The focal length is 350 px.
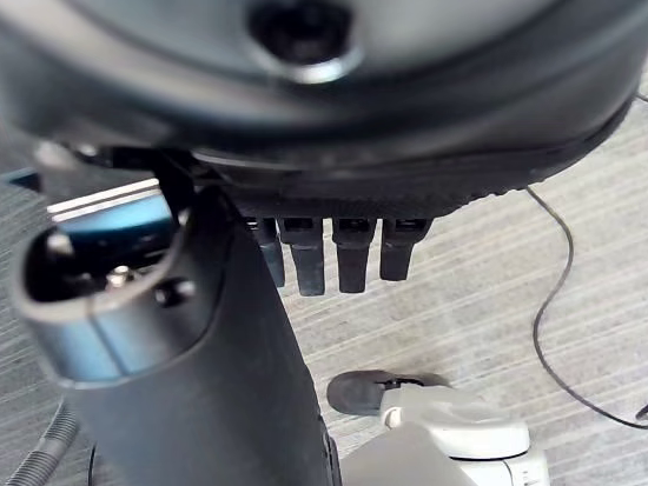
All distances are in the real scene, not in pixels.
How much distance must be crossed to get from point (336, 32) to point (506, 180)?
0.044m

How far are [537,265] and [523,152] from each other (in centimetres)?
53.7

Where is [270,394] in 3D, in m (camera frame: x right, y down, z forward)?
(-0.010, 0.029, 0.068)

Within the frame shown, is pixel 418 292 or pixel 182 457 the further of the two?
pixel 418 292

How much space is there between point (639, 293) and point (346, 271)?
1.749 ft

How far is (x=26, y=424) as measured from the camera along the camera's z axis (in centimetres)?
68.5

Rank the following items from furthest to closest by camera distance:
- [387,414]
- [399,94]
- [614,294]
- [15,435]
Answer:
[15,435]
[614,294]
[387,414]
[399,94]

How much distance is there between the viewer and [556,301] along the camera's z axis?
50.1 centimetres

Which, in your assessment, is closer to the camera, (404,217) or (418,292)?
(404,217)

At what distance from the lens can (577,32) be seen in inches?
1.80

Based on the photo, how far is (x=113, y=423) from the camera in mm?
53

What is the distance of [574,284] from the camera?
1.639 ft

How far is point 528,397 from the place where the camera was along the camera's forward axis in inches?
19.13

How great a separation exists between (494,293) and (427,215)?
489mm

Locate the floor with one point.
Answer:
(622, 230)

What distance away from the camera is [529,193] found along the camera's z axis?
1.767ft

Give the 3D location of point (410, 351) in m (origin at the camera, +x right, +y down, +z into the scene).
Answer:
(0.133, 0.167, 0.534)

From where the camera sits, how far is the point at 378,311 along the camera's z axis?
55.8 cm
